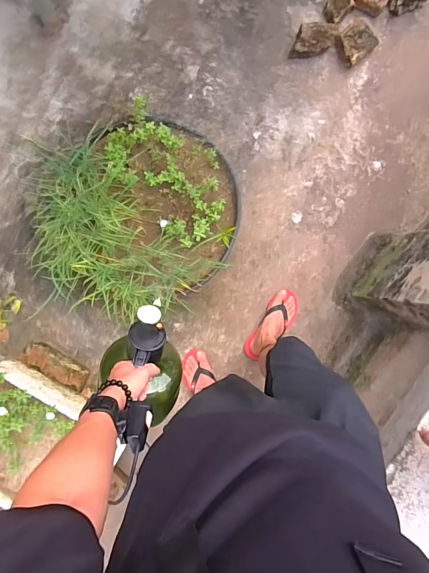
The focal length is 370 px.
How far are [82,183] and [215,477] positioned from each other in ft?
3.200

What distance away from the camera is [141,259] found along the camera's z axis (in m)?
1.115

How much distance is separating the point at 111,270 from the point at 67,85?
28.86 inches

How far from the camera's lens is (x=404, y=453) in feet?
2.059

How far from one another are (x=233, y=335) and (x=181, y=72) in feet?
3.132

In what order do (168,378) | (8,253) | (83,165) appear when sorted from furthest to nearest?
(8,253)
(83,165)
(168,378)

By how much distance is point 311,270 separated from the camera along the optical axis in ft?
4.403

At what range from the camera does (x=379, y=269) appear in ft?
3.917

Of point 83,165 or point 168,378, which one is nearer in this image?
point 168,378

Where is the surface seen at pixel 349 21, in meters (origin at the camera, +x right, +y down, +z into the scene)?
(0.474, -0.928, 1.299)

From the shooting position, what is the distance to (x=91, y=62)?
1.307 meters

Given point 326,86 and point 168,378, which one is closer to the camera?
point 168,378

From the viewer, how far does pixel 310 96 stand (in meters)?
1.365

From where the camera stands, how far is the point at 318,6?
4.363 ft

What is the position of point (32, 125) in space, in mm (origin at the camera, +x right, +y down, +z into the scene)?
(-634, -561, 1291)

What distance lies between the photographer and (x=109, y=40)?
129.6 cm

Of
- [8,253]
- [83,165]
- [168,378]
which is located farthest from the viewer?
[8,253]

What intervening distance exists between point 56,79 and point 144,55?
322 millimetres

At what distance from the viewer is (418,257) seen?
1014 mm

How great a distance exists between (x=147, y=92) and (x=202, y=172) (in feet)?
1.266

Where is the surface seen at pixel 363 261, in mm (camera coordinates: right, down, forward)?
(534, -91, 1331)

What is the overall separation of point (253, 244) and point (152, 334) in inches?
28.91
